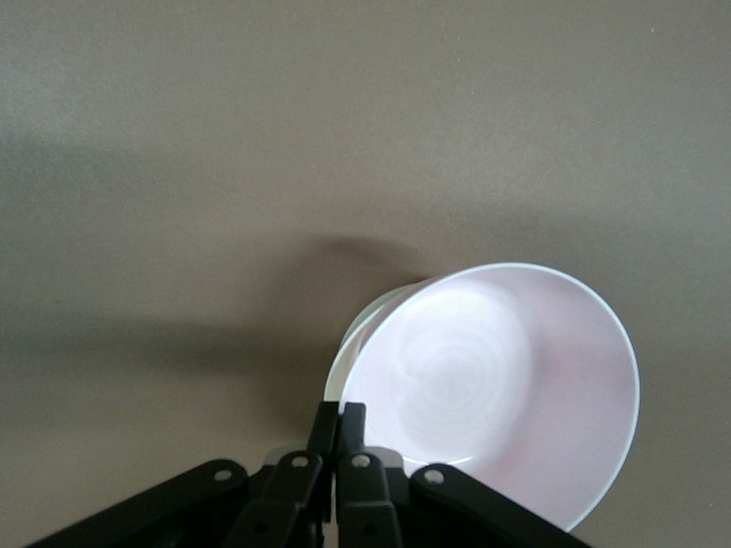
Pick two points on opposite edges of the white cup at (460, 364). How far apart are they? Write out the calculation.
Real size ≈ 13.3 cm
Edges: (351, 326), (635, 426)
Size in the image = √((635 - 351)² + (426 - 326)²) = 301 px
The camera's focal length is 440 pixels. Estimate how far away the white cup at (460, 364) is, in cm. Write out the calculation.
Distance from the camera = focal length · real size / size in the image = 440 · 13.3 / 301 = 19.4 cm
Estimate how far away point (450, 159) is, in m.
0.231
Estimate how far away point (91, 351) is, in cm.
21.9
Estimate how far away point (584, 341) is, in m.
0.183
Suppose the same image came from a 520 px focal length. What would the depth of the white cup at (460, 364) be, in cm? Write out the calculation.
Distance from the camera = focal length · real size / size in the image = 520 · 13.3 / 301 = 23.0 cm
